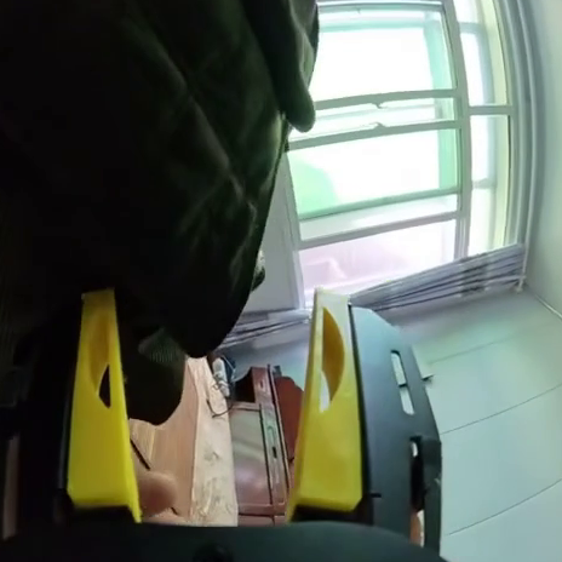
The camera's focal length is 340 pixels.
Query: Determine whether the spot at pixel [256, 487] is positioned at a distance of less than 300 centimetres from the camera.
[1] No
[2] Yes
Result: [2] Yes
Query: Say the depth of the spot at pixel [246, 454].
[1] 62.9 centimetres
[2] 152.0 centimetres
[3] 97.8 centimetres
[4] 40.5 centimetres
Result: [2] 152.0 centimetres
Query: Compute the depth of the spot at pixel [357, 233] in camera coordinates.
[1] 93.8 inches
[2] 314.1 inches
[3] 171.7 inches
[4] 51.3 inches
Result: [1] 93.8 inches
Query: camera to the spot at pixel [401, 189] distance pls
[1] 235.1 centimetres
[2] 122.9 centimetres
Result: [1] 235.1 centimetres
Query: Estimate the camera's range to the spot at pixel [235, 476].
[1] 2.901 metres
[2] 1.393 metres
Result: [2] 1.393 metres
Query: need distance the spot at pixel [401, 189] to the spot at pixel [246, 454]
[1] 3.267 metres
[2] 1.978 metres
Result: [2] 1.978 metres
